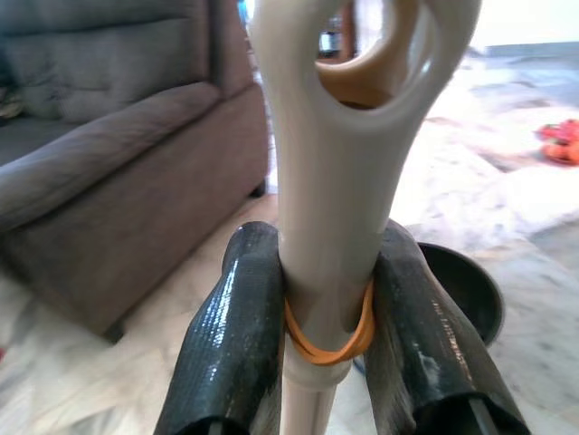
- If you stretched a string from the point at [73, 290] straight to the point at [489, 238], how long would it be (cm)?
- Approx. 118.5 cm
- How far is the point at [112, 243] from the point at [95, 256] (cm)?
- Approx. 5.0 cm
- Could you work out the distance between the point at [20, 386] and the point at [480, 249] (cm)?
- Approx. 136.9 cm
- how far away is the point at [95, 256] from the camera in this shot
Use cm.
- Approx. 90.3 cm
- Find the depth of the point at [95, 385]. Use cm.
- Approx. 97.8 cm
